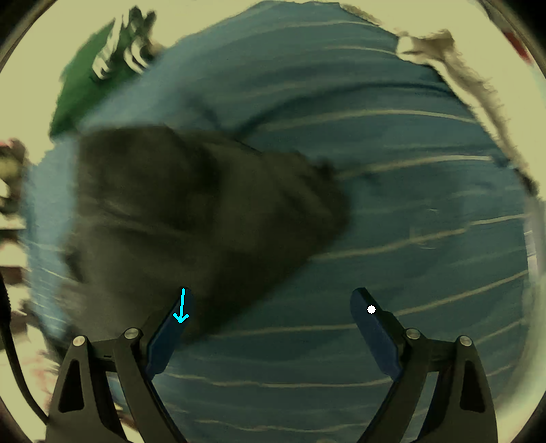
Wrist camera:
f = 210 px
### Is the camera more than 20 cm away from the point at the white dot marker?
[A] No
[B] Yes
[A] No

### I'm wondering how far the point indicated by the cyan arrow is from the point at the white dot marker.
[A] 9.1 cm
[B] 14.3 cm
[A] 9.1 cm

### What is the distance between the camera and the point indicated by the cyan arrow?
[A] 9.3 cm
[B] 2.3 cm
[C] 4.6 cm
[A] 9.3 cm

